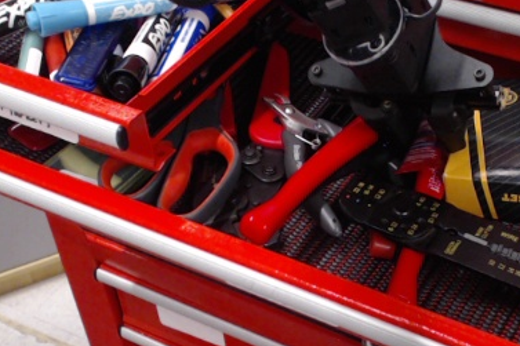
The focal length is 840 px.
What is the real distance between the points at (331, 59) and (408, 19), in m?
0.062
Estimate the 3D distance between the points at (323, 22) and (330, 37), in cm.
1.2
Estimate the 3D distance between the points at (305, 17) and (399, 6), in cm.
4.5
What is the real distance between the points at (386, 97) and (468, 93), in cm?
4.2
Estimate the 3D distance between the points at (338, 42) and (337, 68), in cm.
6.4
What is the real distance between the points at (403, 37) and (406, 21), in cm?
0.8
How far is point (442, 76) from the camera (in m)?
0.419
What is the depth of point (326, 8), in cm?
35.9
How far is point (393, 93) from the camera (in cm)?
42.7
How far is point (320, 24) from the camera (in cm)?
36.8
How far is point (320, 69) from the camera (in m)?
0.450
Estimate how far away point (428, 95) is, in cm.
44.0
